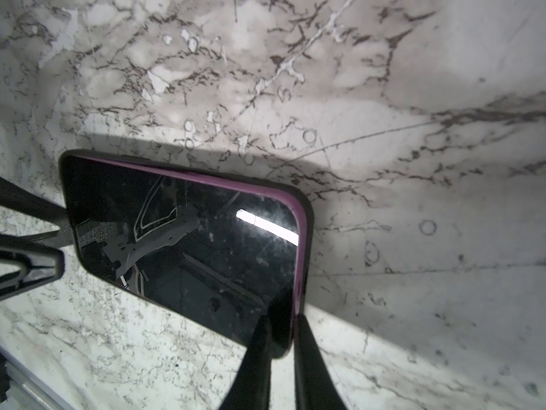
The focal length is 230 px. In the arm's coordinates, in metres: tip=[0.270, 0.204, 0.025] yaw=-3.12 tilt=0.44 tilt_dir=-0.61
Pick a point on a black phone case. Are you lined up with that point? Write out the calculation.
Black phone case: at (307, 213)
Spot straight below the gripper: (284, 322)
Gap right in the image ≈ 0.008 m
Gap up in the image ≈ 0.045 m
Image right, in the arm's axes = (cos(yaw), sin(yaw)) = (cos(-3.12), sin(-3.12)) = (-1.000, -0.022)
Image up, in the arm's axes = (-sin(yaw), cos(yaw)) = (0.022, -1.000)
Move = gap right × image right + gap up × image up = 0.008 × (-1.000, -0.022) + 0.045 × (0.022, -1.000) = (-0.007, -0.045) m
Goal = tip + move = (0.270, 0.204) + (-0.007, -0.045) = (0.263, 0.159) m
Length of the move = √((-0.007)² + (-0.045)²) = 0.046 m
Lined up (within 0.02 m)? 0.046 ≥ 0.02, so no
